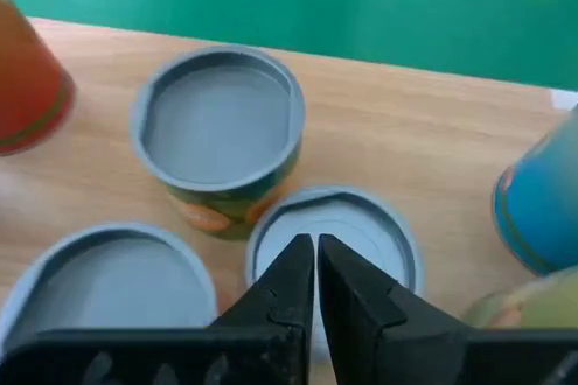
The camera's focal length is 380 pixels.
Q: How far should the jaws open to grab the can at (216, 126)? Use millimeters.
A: 66 mm.
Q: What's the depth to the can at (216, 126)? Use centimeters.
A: 14 cm.
